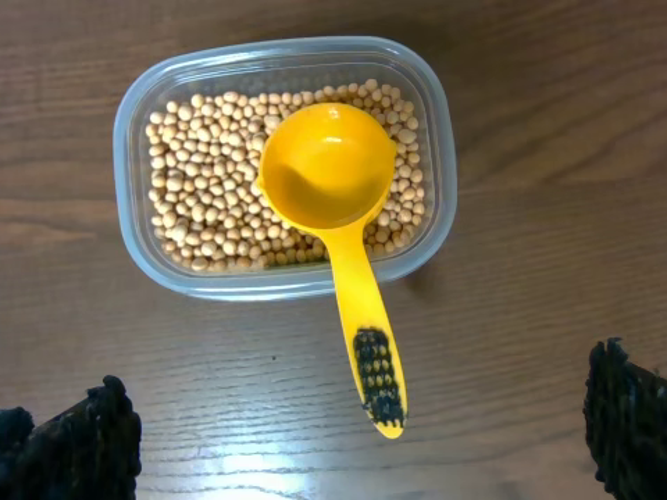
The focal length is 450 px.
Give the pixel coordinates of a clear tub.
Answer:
(134, 118)

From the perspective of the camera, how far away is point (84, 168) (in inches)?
11.42

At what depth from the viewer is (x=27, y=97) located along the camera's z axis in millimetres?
292

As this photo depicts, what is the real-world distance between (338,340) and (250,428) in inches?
3.08

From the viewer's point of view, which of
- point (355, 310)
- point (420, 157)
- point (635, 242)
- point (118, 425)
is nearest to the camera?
point (118, 425)

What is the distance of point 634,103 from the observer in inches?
10.95

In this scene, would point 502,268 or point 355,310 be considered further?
point 502,268

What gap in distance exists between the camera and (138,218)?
0.216 metres

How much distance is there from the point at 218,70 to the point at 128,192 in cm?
7.2

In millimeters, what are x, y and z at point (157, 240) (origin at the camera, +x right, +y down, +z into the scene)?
(-85, -4, 221)

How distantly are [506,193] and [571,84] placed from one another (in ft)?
0.268

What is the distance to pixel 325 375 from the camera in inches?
11.16

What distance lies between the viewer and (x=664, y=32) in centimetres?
27.8

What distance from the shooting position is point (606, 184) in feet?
0.911

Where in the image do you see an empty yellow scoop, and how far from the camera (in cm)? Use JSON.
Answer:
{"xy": [328, 167], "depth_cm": 22.6}

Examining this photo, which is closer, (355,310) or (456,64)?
(355,310)

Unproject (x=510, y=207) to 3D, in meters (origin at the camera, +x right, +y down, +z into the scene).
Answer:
(0.111, -0.027, 0.280)

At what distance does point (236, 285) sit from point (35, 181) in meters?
0.176

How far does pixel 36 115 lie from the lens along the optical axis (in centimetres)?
29.1
